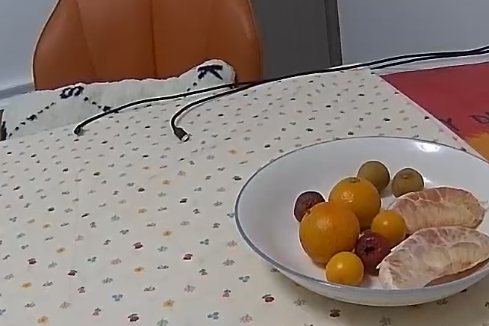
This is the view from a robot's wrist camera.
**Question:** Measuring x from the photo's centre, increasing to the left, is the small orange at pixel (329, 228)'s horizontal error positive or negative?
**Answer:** negative

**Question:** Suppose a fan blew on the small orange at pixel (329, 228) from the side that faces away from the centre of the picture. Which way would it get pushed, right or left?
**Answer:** left

